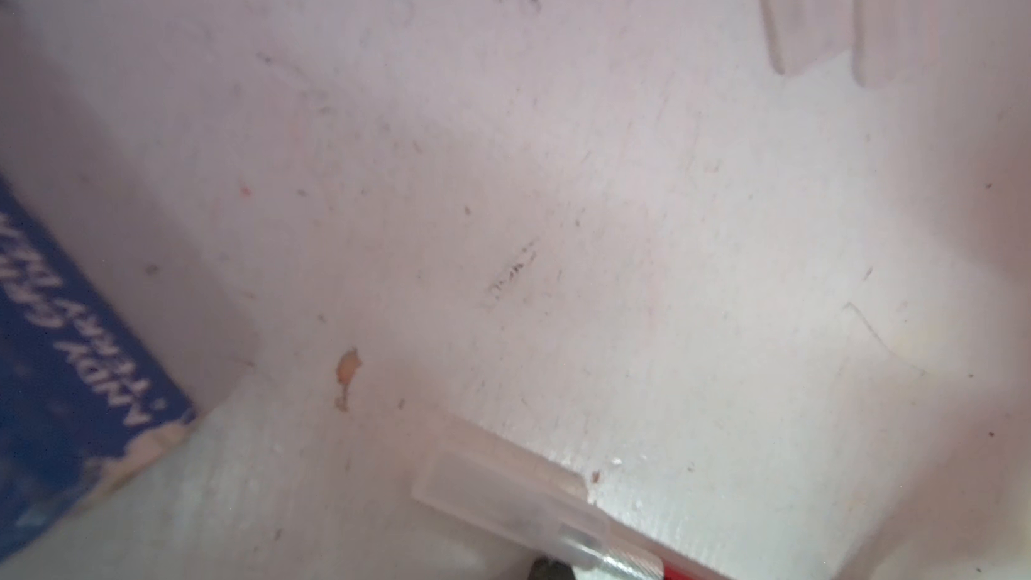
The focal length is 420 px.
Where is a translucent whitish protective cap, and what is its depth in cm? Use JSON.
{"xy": [489, 488], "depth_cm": 8.7}
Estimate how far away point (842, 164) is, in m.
0.100
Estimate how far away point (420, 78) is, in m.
0.070
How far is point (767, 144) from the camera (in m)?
0.093
